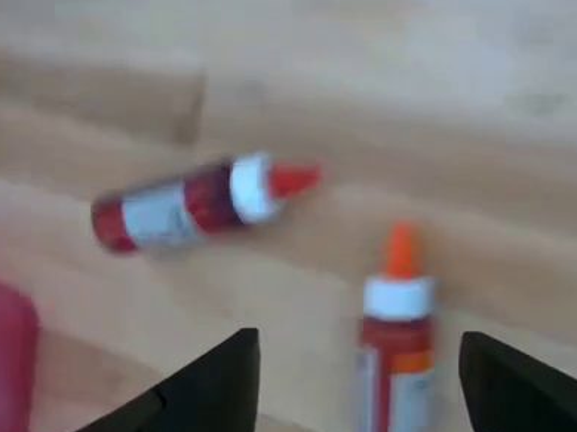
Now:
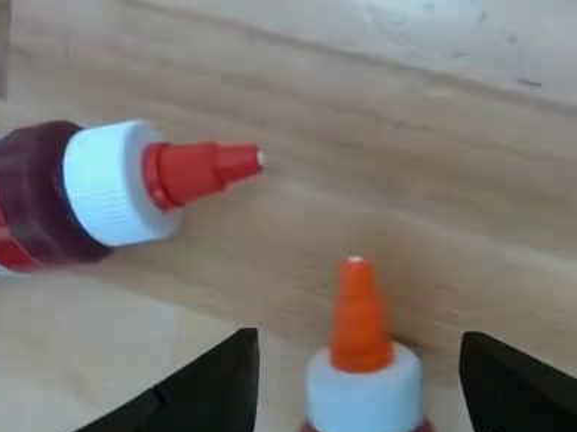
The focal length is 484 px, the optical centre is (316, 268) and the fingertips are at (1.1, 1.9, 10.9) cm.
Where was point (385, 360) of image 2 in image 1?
[415, 274]
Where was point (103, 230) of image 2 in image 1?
[245, 214]
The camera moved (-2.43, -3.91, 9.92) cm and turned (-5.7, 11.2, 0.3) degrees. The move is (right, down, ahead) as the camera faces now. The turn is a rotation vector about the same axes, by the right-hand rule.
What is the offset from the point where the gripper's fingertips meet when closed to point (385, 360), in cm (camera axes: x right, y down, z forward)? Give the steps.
Same point in image 1: (415, 274)
Lens distortion: small
Without the rotation = (415, 274) rotated by (5.7, -11.2, -0.3) degrees = (319, 226)
Parallax in y = 226 - 360 = -134 px
Pixels from centre = 226 - 268 = -42 px
Depth = (focal length × move down - pixels from centre × move ahead) / parallax = (484 × (-3.91) - (-42) × 9.92) / (-134) = (-1892.44 - (-416.64)) / (-134) = -1475.8 / (-134) = 11.0 cm
Right of the camera = (x - centre x) × depth / focal length = (385 - 316) × 11.0 / 484 = 1.6 cm
Down from the camera = (y - centre y) × depth / focal length = (360 - 268) × 11.0 / 484 = 2.1 cm
Offset = (right, down, depth) - fingertips = (1.6, 2.1, 11.0) - (1.1, 1.9, 10.9) = (0.5, 0.2, 0.1) cm
Would closing now pinch that exact spot? yes
